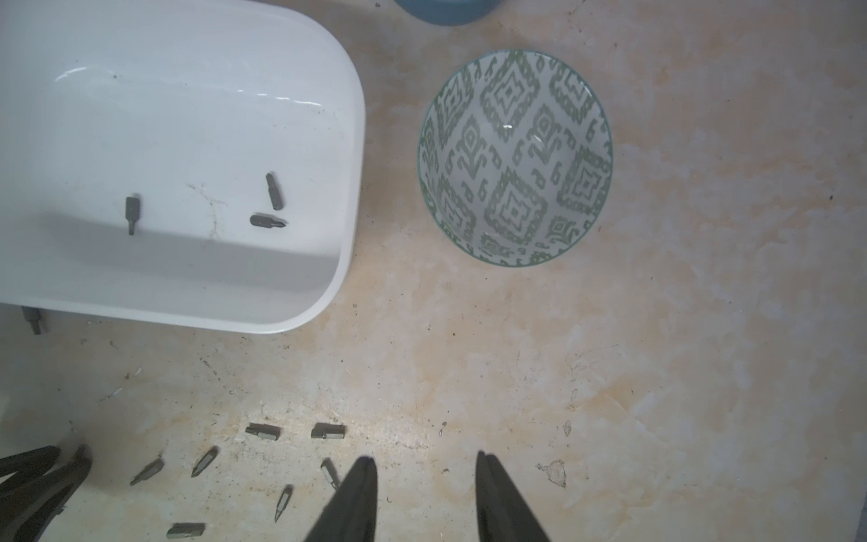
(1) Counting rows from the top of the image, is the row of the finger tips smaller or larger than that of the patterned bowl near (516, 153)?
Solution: Larger
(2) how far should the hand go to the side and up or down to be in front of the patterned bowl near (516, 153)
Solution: Right by 59 millimetres, then up by 68 millimetres
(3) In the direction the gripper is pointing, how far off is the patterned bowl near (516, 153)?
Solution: 180 millimetres
